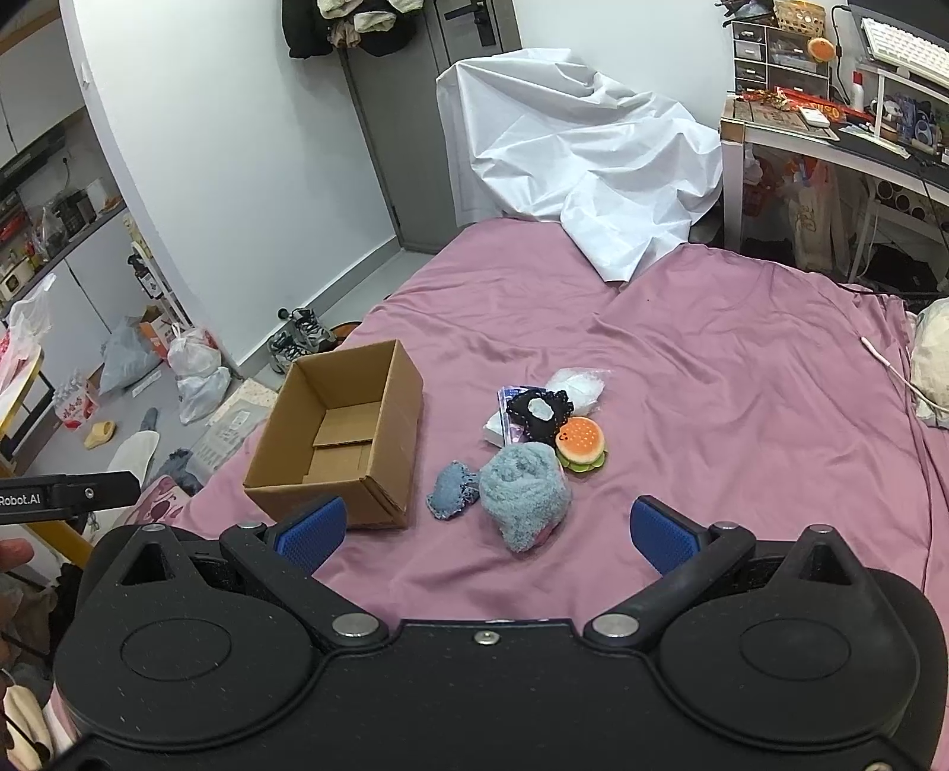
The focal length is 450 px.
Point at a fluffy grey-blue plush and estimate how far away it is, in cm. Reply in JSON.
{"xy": [525, 493], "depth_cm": 36.0}
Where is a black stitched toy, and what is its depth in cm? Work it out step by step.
Position in the image: (538, 429)
Edge pixels: (527, 391), (559, 430)
Size in the image = sqrt((559 - 527)^2 + (430 - 391)^2) = 50 px
Physical size: about 5.0 cm
Depth = focal length * physical size / size in the image = 450 * 5.0 / 50 = 45.0 cm
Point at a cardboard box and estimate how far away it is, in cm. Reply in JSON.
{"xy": [341, 429], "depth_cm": 54.7}
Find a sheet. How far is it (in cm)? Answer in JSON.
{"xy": [545, 137], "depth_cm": 85.2}
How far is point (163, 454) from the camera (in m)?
1.262
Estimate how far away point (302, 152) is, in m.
1.348
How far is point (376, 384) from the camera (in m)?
0.546
